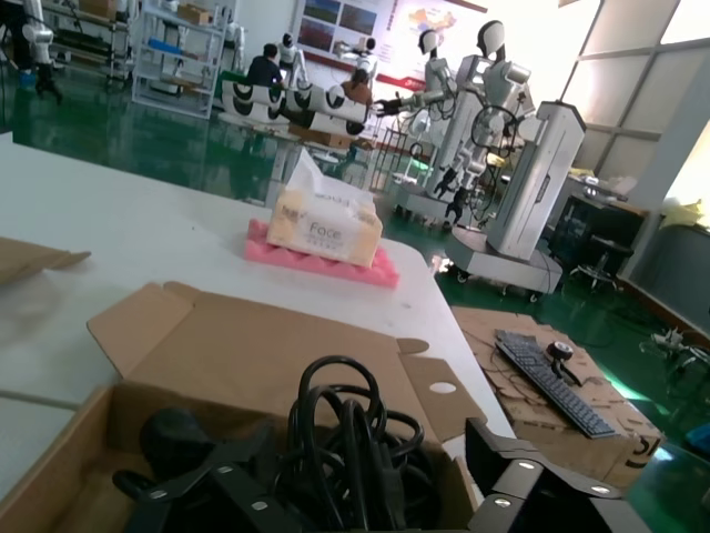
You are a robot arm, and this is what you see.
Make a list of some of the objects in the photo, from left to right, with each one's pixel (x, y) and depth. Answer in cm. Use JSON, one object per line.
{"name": "brown cardboard piece", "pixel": [19, 260], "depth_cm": 45.1}
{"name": "brown cardboard piece", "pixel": [182, 339], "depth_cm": 37.7}
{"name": "open cardboard box", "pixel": [236, 363], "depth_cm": 36.0}
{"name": "brown cardboard piece", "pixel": [336, 141], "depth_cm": 198.1}
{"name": "pink foam tray", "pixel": [383, 272], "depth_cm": 66.4}
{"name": "black keyboard", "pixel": [523, 351], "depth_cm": 147.9}
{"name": "black stool", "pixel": [597, 272], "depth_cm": 328.9}
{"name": "brown cardboard piece", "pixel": [618, 461], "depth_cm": 124.9}

